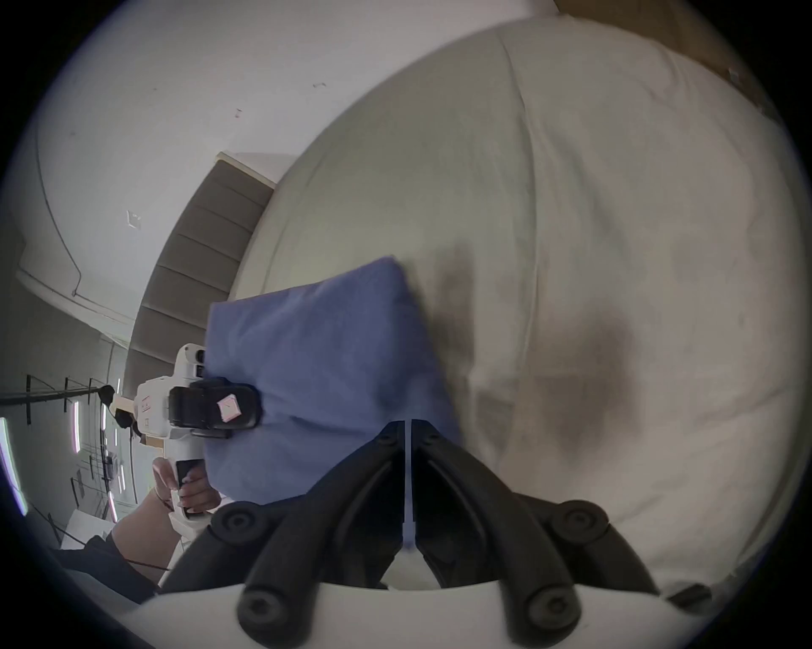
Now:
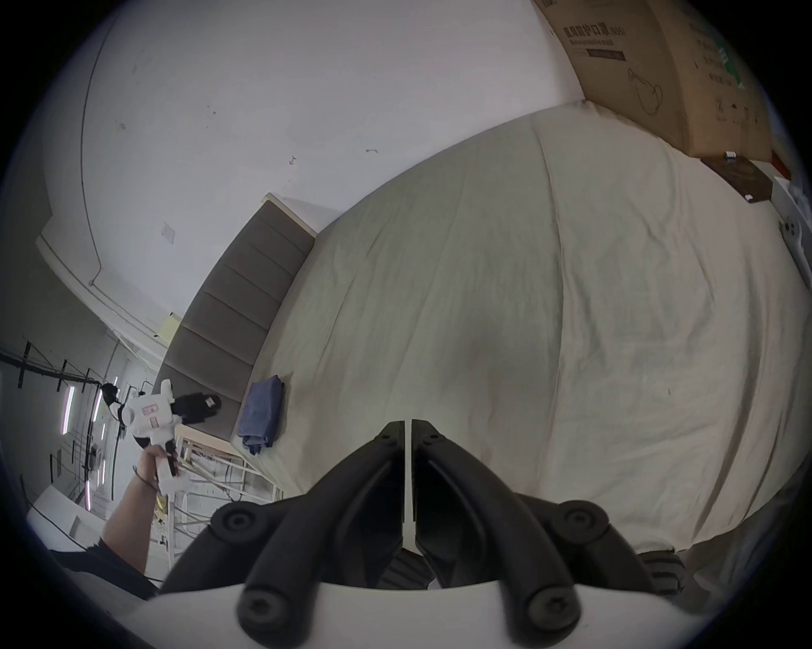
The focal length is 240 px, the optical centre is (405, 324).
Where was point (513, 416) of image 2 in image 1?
[448, 372]
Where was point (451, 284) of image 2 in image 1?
[376, 187]
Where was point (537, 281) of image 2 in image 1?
[490, 154]
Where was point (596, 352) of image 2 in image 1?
[606, 246]
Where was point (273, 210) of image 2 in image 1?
[226, 169]
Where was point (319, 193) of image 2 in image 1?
[271, 141]
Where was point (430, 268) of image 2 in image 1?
[358, 177]
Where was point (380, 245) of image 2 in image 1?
[319, 173]
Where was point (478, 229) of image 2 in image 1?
[418, 122]
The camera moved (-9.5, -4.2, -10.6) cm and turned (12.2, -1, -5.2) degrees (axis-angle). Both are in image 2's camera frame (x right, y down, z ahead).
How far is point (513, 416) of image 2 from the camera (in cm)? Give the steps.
In image 1: (448, 372)
Lens distortion: too large to triangulate
Depth: about 23.5 cm
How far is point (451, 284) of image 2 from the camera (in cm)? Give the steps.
In image 1: (376, 187)
Lens distortion: too large to triangulate
Depth: about 39.6 cm
